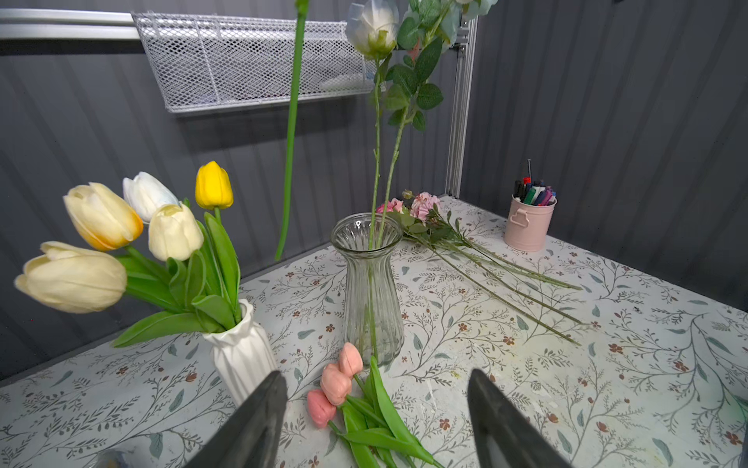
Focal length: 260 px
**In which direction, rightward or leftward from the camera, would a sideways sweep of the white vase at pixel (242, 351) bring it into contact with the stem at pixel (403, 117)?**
rightward

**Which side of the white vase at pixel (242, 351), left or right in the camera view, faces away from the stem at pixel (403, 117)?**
left

